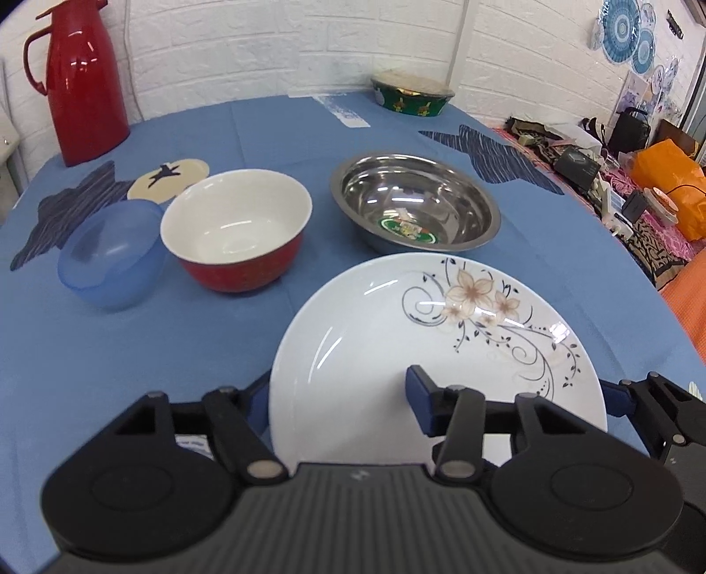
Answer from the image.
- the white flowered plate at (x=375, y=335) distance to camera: 0.175 m
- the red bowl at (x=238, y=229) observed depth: 0.252 m
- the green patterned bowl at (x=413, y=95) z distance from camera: 0.485 m
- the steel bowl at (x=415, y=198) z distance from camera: 0.302 m
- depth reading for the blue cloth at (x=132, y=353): 0.186 m
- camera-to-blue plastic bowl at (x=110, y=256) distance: 0.235 m
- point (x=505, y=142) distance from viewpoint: 0.515 m
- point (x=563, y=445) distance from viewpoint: 0.060 m
